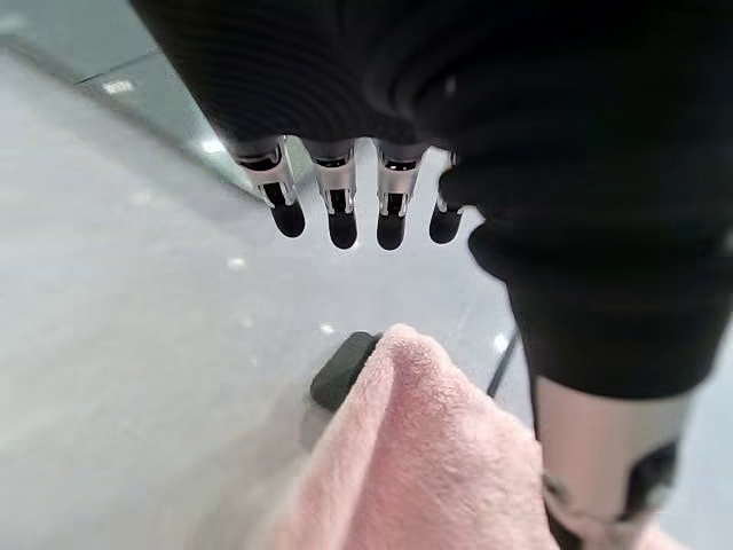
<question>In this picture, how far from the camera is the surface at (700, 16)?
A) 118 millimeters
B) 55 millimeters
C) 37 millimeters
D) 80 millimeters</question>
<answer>C</answer>
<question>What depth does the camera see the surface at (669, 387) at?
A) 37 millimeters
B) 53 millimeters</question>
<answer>B</answer>
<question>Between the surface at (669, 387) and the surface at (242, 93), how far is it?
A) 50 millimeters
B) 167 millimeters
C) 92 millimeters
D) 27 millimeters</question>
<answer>C</answer>
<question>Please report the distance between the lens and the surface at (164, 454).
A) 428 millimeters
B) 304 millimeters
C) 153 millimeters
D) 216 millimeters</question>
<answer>D</answer>
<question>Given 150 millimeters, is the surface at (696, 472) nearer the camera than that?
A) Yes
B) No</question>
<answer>B</answer>
